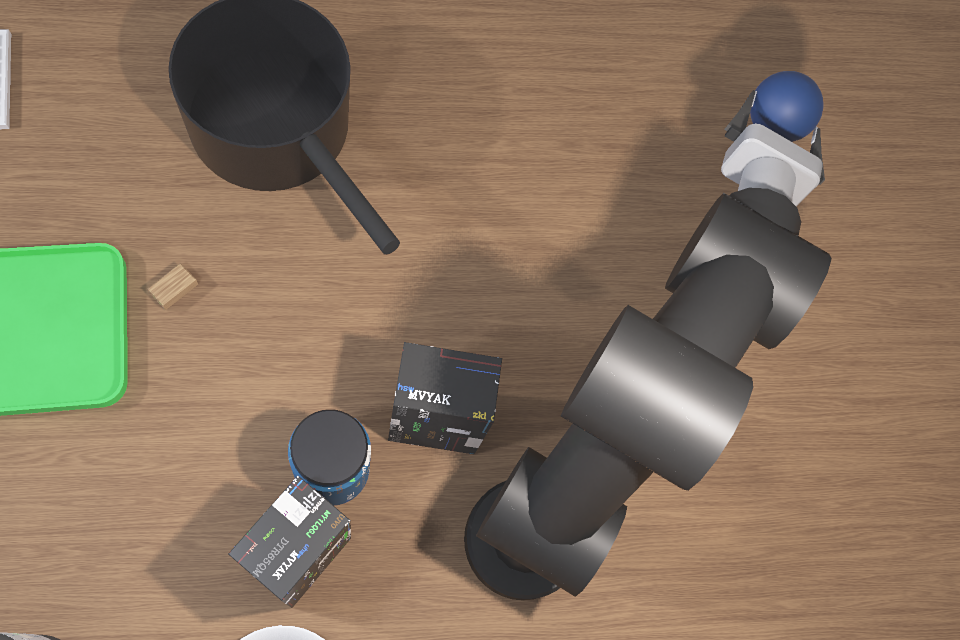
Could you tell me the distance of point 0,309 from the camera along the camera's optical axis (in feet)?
3.656

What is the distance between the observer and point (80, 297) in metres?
1.129

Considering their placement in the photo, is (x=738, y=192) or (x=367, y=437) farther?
(x=367, y=437)

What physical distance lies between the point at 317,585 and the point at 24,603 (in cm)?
29.7

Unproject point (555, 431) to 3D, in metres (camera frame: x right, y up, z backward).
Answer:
(0.087, -0.128, -1.149)

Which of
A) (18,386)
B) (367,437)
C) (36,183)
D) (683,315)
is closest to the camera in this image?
(683,315)

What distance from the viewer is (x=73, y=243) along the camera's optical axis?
1.151 metres

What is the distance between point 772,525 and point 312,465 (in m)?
0.534

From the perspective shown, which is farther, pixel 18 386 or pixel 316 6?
pixel 316 6

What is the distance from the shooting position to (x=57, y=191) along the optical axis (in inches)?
46.00

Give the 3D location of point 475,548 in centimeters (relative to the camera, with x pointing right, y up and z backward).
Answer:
(-0.5, -24.2, -106.2)

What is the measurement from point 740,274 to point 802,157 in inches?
7.98

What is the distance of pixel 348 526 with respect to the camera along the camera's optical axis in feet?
3.145

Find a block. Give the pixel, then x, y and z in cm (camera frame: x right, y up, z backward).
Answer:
(173,286), at (-34.6, 3.8, -113.0)

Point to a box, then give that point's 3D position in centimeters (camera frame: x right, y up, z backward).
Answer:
[444, 398], at (-3.4, -7.6, -97.0)

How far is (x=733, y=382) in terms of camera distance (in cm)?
71.3

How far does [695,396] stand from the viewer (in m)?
0.700

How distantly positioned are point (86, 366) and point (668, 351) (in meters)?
0.692

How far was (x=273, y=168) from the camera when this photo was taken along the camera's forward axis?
44.99 inches
